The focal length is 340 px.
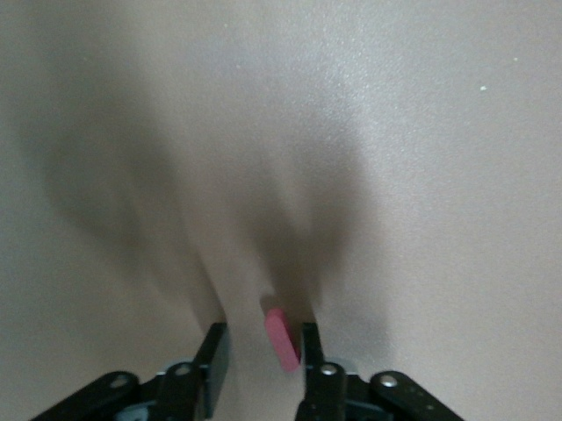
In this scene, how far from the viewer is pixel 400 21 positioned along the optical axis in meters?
0.128

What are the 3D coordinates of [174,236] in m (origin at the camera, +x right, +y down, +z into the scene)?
(-0.048, 0.010, 0.150)

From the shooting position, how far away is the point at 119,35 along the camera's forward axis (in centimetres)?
13.4

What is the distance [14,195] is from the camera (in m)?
0.150

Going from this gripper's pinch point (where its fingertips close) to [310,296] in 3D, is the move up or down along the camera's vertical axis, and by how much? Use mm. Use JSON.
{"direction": "up", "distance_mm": 25}

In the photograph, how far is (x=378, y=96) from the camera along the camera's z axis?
0.133 m

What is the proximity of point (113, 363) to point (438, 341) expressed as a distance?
0.154m

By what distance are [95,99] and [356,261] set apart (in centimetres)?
12.9

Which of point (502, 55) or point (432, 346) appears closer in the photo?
point (502, 55)

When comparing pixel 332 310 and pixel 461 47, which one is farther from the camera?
pixel 332 310

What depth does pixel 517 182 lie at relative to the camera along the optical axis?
0.449 ft

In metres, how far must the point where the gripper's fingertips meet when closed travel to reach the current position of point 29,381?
0.119

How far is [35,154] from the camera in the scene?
0.479ft

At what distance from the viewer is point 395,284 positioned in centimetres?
14.8

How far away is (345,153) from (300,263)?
5.0 centimetres

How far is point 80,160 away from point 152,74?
49 mm

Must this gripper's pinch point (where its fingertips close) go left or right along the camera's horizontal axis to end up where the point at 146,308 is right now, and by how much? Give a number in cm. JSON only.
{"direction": "left", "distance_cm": 5.4}

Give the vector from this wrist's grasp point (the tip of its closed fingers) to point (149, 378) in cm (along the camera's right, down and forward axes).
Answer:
(-5.5, 1.8, 0.1)

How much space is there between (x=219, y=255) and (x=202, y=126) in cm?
5.6

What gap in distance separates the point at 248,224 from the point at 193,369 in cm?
6.0

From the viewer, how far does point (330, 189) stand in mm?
142

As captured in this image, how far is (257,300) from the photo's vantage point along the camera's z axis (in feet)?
0.503

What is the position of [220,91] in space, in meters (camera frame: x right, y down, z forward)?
(-0.025, -0.049, 0.136)

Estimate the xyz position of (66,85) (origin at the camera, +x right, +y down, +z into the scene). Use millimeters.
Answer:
(-90, -53, 139)

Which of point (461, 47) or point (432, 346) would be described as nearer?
point (461, 47)
